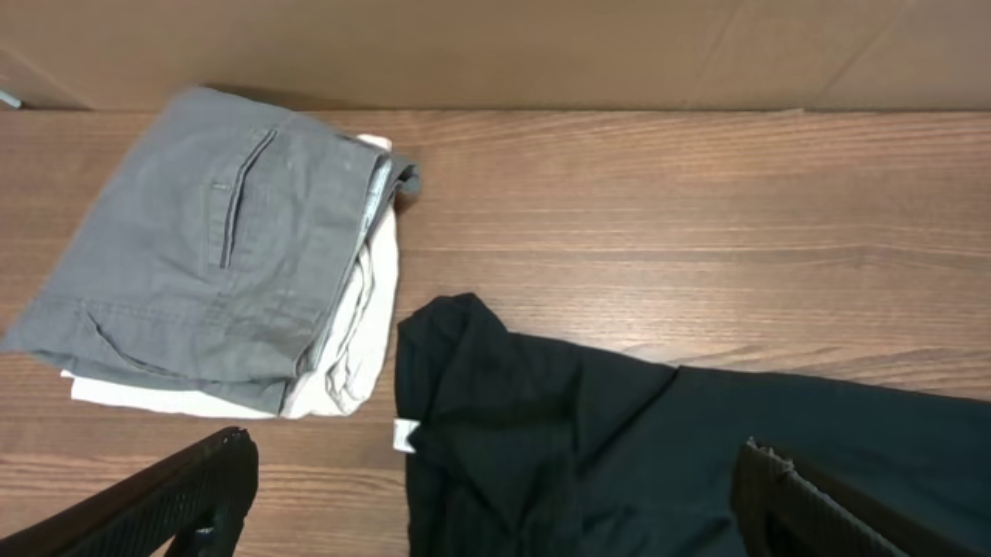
Prompt: Exercise: find the lateral displacement from the fingertips to the cream garment seen at column 358, row 341. Roughly is fine.
Response: Left 13 cm

Prompt: Distance of the small white label seen at column 401, row 438 from the gripper fingertips? Roughly is fine.
Response: 39 cm

Prompt: How far forward along the gripper's pointing direction does the cream garment seen at column 358, row 341 sit relative to the gripper's fingertips? Roughly is fine.
Response: 32 cm

